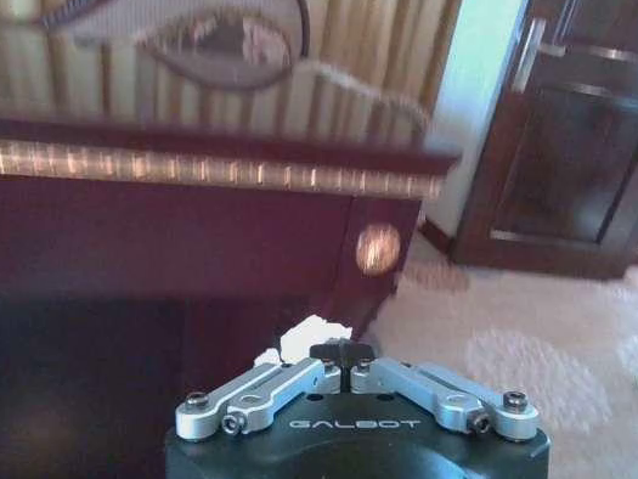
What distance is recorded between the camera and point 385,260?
440 millimetres

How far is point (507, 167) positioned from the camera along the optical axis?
6.326 ft

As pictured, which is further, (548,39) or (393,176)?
(548,39)

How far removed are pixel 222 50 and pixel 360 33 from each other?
3.948ft

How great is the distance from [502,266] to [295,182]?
194.2 centimetres

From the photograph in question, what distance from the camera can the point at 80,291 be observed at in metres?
0.389

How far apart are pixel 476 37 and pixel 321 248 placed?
6.330 feet

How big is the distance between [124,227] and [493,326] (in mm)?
1593

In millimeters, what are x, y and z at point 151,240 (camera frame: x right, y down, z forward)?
(-132, 0, 372)

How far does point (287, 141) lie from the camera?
36.5 cm

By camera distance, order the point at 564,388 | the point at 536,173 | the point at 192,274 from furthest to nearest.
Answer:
the point at 536,173 → the point at 564,388 → the point at 192,274

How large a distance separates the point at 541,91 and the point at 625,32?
0.345 m

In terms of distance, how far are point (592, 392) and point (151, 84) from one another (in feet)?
5.117

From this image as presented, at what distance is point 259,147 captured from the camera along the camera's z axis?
0.360 meters

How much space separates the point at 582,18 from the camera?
1700mm

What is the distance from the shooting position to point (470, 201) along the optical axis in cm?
199.3

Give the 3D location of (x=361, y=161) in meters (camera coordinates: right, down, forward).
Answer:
(0.034, -0.064, 0.387)

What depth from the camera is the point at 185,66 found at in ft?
1.819

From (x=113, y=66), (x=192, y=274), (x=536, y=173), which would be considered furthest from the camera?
(x=536, y=173)

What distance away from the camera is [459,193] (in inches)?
81.62

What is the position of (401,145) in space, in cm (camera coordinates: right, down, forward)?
(6.9, -7.8, 39.7)

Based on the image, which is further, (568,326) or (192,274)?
(568,326)
